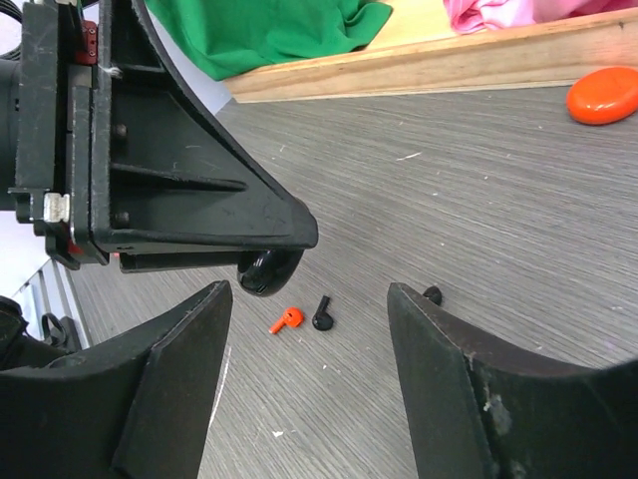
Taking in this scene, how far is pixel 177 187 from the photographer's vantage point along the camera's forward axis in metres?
0.14

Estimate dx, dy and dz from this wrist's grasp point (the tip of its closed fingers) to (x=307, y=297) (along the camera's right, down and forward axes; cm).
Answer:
(-0.3, 2.9, 19.3)

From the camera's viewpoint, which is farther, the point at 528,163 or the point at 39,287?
the point at 39,287

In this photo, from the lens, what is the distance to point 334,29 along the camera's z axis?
22.28 inches

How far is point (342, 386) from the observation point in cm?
27.9

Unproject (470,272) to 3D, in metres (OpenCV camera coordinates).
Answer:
(0.112, 0.021, 0.280)

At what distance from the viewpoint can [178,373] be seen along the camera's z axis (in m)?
0.10

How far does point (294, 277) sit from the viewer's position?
1.192ft

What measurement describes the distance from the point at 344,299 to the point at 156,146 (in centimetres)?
21.6

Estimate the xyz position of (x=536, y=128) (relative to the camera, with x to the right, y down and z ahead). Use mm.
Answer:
(186, -96, 324)

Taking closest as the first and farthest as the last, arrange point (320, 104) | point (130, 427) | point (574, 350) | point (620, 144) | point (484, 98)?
point (130, 427) → point (574, 350) → point (620, 144) → point (484, 98) → point (320, 104)

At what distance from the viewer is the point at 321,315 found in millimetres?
312

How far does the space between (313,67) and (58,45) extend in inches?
15.63

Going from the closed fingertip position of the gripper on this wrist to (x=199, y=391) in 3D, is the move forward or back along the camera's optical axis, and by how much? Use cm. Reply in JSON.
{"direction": "back", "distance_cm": 3.6}

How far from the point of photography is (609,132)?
0.29 metres

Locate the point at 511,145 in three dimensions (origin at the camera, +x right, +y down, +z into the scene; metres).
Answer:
(0.166, -0.083, 0.326)

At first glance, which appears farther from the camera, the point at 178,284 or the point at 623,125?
the point at 178,284

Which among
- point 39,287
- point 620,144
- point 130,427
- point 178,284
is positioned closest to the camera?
point 130,427

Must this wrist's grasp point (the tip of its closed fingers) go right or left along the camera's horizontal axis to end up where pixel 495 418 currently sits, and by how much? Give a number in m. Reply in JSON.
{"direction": "right", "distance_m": 0.031}

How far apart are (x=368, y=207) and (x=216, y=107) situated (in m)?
0.47

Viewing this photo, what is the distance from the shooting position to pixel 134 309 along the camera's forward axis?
0.46 meters

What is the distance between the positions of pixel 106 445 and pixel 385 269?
0.27 meters

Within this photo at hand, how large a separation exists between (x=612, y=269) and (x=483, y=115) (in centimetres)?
18.7

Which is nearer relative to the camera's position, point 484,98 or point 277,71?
point 484,98

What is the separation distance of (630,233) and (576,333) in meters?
0.08

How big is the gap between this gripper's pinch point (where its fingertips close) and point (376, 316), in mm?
160

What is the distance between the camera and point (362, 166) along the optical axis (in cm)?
40.7
